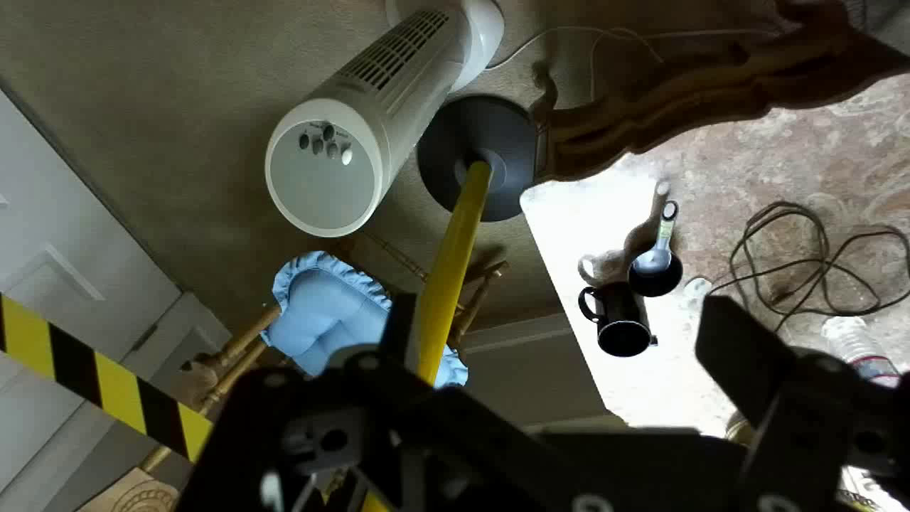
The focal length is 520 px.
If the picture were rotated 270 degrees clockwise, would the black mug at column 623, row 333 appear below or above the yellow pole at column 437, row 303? above
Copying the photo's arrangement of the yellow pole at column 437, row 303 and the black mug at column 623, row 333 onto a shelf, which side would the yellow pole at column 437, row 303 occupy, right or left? left
